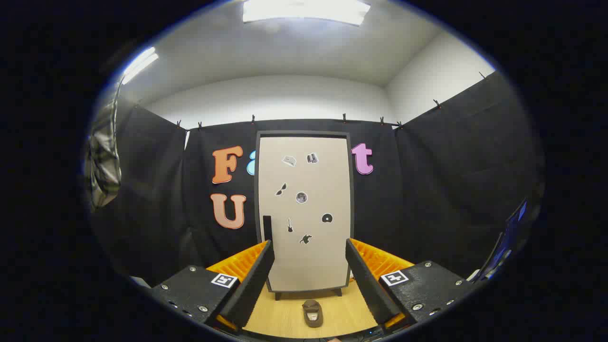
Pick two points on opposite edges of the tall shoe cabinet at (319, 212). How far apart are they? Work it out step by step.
Actual size ≈ 34.6 cm
Endpoints: (259, 214), (353, 212)
Size in pixels = √((353 − 259)² + (214 − 212)²) = 94 px
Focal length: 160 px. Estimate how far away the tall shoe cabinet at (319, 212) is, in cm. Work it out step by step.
Depth = focal length × actual size ÷ size in pixels = 160 × 34.6 ÷ 94 = 58.9 cm
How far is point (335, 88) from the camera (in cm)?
174.5
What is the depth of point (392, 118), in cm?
173.4
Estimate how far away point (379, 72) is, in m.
1.542
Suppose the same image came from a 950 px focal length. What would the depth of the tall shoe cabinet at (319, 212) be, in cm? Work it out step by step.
Depth = focal length × actual size ÷ size in pixels = 950 × 34.6 ÷ 94 = 349.7 cm
